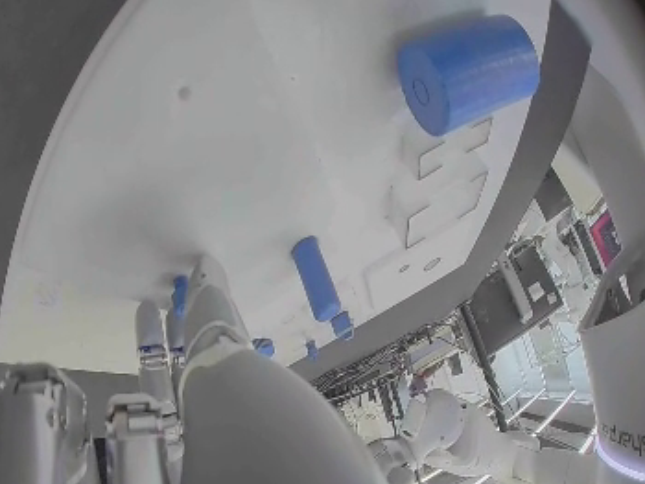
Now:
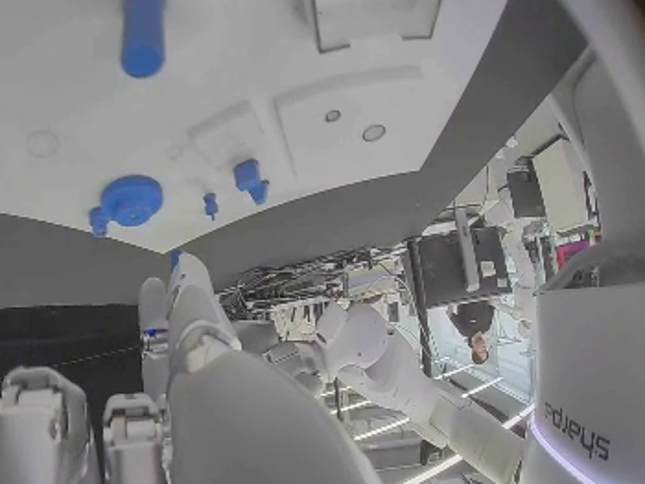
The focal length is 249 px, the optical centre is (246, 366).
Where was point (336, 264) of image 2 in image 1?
[399, 348]
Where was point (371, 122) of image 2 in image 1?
[430, 259]
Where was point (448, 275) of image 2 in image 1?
[501, 312]
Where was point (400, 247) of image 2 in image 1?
[454, 314]
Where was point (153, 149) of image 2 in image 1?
[274, 322]
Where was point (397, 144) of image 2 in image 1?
[449, 261]
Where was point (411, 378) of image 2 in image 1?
[490, 441]
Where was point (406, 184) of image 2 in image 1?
[455, 275]
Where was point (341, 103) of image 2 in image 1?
[410, 259]
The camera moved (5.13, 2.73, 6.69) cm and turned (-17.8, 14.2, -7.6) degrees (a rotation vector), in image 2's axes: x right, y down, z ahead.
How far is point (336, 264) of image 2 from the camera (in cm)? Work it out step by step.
In image 1: (399, 348)
Lens distortion: too large to triangulate
Depth ≈ 68.1 cm
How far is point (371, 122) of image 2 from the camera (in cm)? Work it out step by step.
In image 1: (430, 259)
Lens distortion: too large to triangulate
Depth ≈ 15.6 cm
